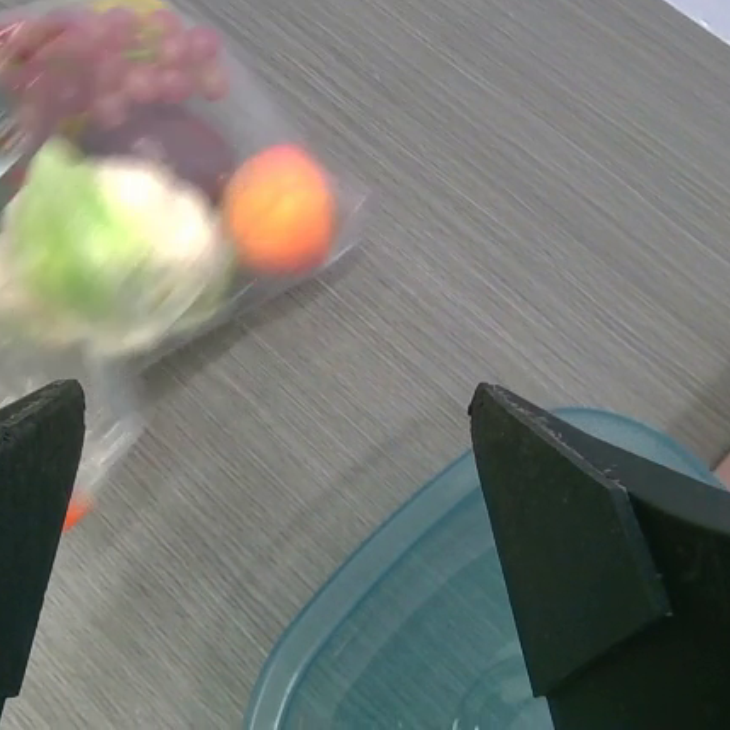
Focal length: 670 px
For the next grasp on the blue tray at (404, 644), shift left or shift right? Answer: Right
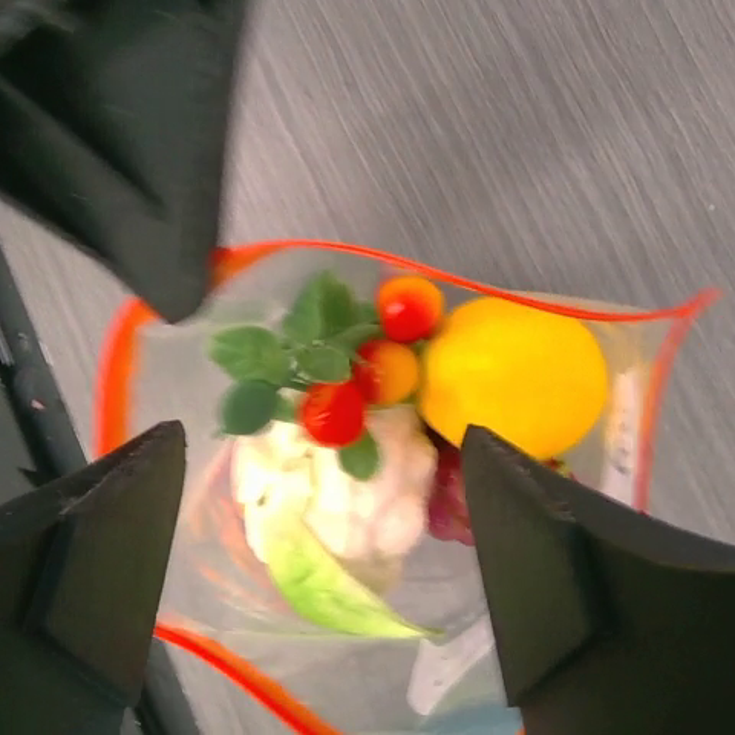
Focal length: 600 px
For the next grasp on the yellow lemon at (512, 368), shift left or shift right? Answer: Right
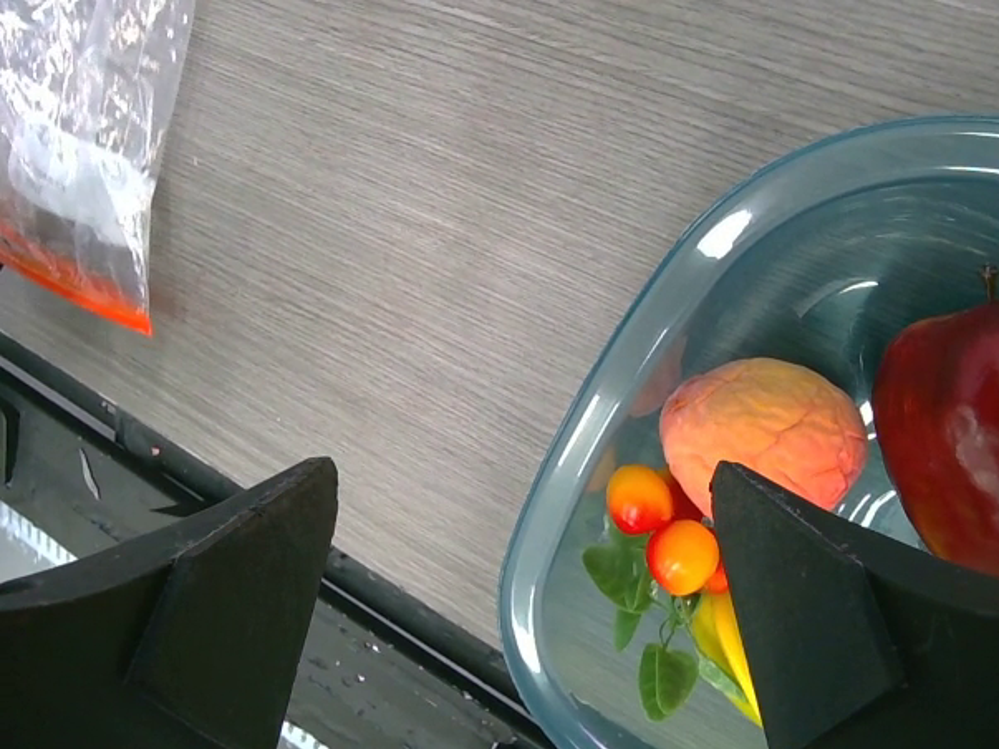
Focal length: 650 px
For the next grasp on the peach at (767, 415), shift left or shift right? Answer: Right
